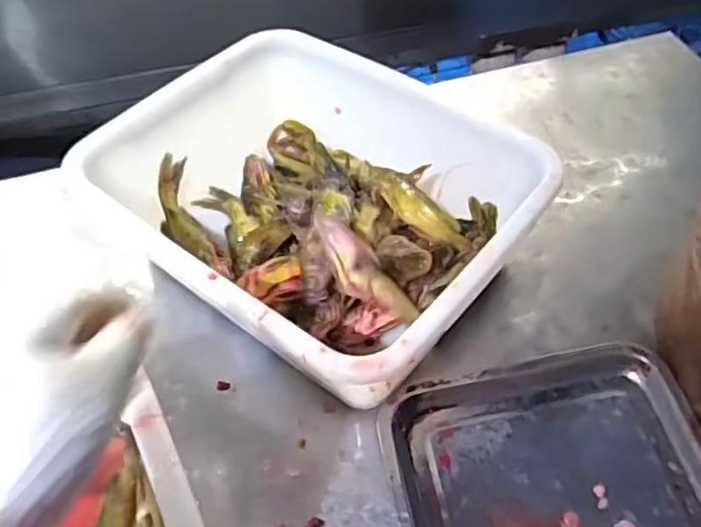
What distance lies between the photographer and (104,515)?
0.479 m

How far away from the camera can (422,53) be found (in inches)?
49.82

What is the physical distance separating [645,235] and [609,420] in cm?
23.1

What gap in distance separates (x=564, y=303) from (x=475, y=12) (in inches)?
36.36

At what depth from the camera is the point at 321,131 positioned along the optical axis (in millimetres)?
727

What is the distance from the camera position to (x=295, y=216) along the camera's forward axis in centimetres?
62.1

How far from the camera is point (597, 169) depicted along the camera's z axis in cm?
68.7

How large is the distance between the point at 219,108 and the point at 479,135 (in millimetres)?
282

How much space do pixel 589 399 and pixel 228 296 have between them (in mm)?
320

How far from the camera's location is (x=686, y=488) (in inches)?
18.89

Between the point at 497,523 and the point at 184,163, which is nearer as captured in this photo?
the point at 497,523

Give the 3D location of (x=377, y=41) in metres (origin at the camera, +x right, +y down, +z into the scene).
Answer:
(0.063, -0.520, 1.473)

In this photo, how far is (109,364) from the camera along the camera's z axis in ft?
0.946

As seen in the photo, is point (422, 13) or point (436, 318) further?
point (422, 13)

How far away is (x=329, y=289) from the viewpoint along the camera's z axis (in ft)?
1.888

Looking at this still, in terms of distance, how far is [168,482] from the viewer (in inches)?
15.74

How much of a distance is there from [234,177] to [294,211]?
0.459 feet

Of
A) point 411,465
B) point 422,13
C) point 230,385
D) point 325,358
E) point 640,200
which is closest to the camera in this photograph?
point 325,358

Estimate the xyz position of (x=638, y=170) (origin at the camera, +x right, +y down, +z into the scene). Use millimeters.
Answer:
(317, -102, 679)

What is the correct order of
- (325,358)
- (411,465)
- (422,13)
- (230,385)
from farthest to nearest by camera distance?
(422,13) → (230,385) → (411,465) → (325,358)

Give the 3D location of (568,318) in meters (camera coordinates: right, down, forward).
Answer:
(0.209, 0.052, 0.592)

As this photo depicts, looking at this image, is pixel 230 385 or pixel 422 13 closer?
pixel 230 385

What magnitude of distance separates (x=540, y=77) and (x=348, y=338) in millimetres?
469
